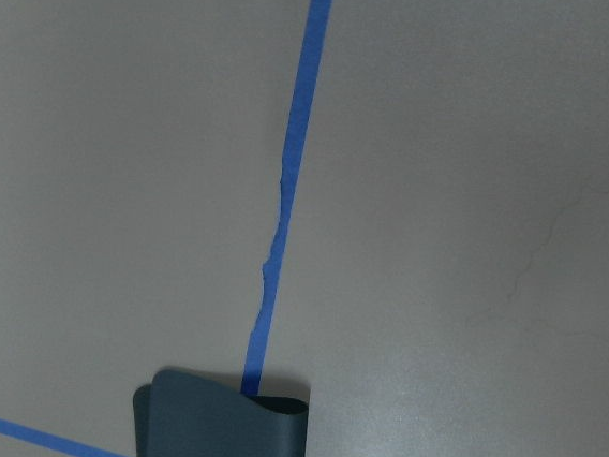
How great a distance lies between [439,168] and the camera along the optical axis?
0.771 feet

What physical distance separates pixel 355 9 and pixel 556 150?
4.48 inches

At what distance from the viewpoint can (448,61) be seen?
0.226 metres

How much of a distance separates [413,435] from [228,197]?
0.159m

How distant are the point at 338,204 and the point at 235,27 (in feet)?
0.328

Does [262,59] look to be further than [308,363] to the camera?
No

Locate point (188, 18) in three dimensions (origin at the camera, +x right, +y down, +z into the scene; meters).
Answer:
(-0.057, -0.104, 0.245)

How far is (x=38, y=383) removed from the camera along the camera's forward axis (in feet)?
0.988

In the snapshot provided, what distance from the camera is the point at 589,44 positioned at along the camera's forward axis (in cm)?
21.4

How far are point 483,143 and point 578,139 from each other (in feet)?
0.137

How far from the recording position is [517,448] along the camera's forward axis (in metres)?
0.253

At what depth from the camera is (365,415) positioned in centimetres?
26.5

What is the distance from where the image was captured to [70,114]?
26.6 cm

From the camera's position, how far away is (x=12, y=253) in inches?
11.36

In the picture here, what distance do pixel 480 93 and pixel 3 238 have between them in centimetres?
27.0

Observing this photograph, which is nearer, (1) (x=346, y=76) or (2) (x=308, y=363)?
(1) (x=346, y=76)

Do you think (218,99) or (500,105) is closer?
(500,105)

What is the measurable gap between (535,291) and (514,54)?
0.112m

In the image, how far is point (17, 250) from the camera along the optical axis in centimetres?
28.8

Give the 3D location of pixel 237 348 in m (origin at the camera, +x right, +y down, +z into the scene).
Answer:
(-0.037, 0.065, 0.272)

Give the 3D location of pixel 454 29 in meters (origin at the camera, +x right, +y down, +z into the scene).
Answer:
(0.068, -0.091, 0.223)
